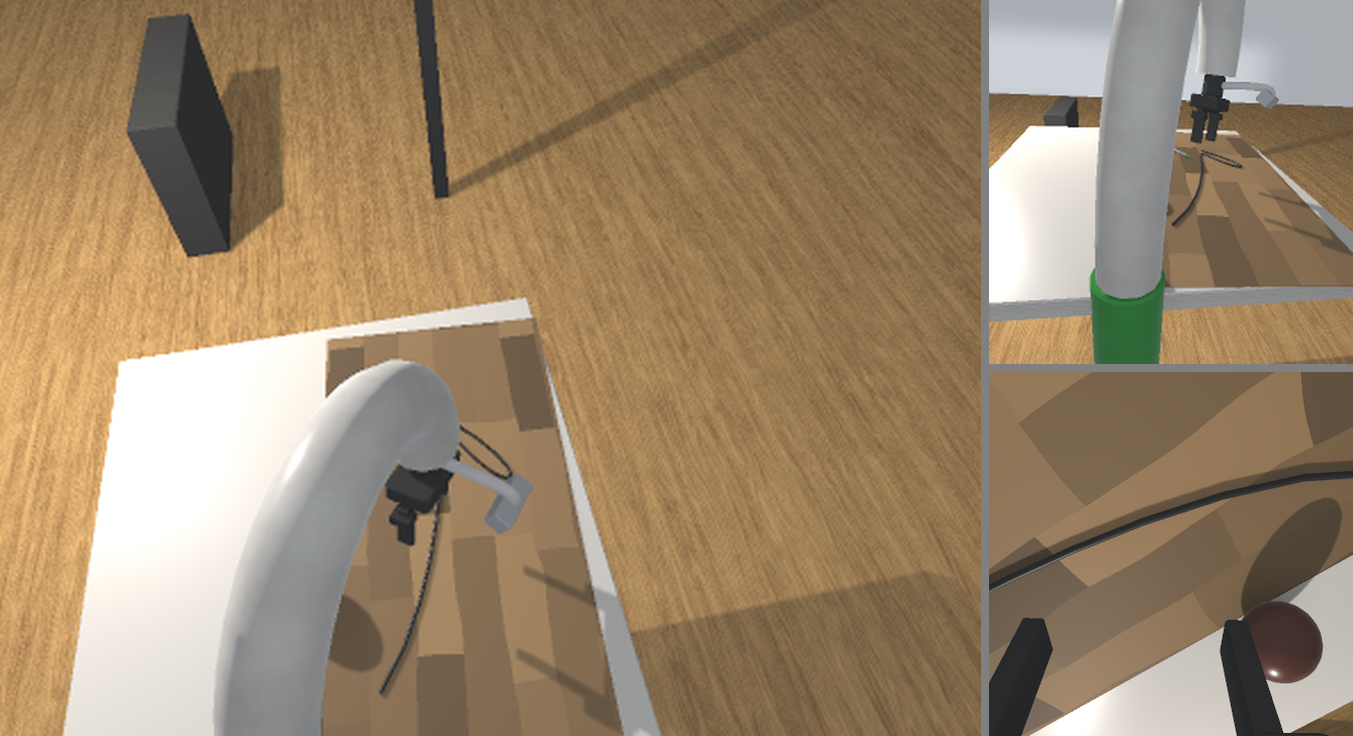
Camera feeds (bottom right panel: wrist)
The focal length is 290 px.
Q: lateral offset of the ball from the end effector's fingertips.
Right by 10.4 cm

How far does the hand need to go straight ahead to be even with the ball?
About 6.0 cm

